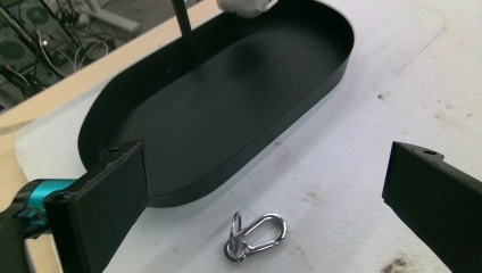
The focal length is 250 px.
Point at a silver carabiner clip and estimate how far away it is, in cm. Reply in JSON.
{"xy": [238, 249], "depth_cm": 18.0}
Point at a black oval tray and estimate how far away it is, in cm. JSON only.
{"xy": [209, 98], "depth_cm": 26.5}
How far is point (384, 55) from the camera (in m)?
0.27
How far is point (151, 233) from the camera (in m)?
0.20
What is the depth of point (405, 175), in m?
0.09
